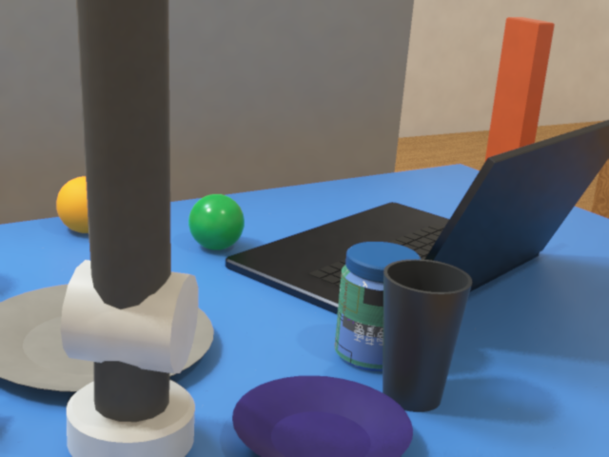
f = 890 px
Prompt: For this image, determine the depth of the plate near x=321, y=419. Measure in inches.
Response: 28.3

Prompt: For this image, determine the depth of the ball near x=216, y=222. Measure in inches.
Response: 40.4

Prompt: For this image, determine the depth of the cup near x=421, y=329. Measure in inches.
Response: 28.1

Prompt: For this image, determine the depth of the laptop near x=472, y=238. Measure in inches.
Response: 34.1

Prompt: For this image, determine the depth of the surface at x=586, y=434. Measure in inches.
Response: 29.0

